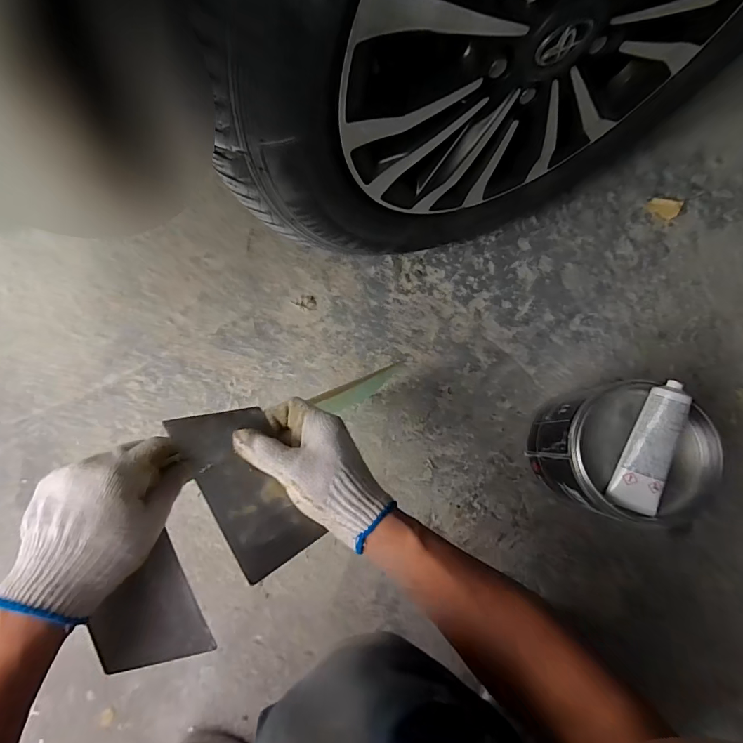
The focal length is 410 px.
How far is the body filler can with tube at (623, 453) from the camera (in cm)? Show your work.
Endpoints: (525, 453), (723, 453)
Physical size ≈ 24.2 cm
Size in pixels = 723 - 525 = 198 px
Distance from the camera = focal length × physical size / size in pixels = 410 × 24.2 / 198 = 50.1 cm
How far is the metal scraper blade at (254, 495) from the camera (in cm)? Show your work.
Endpoints: (207, 413), (288, 561)
Physical size ≈ 13.8 cm
Size in pixels = √((288 - 207)² + (561 - 413)²) = 169 px
Distance from the camera = focal length × physical size / size in pixels = 410 × 13.8 / 169 = 33.5 cm
